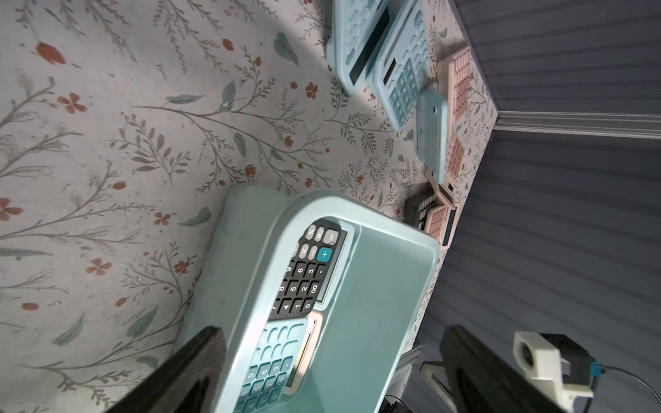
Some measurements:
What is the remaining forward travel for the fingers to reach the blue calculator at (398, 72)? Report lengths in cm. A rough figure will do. The blue calculator at (398, 72): 28 cm.
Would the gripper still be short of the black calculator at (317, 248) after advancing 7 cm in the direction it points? Yes
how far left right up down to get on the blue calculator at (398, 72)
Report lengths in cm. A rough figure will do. 9 cm right and 10 cm up, roughly.
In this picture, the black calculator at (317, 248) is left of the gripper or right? Left, I think.
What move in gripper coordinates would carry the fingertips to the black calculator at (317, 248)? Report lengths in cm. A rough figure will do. Move 1 cm left, 7 cm down and 15 cm forward.
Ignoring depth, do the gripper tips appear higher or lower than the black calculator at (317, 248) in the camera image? The gripper tips are lower in the camera image.
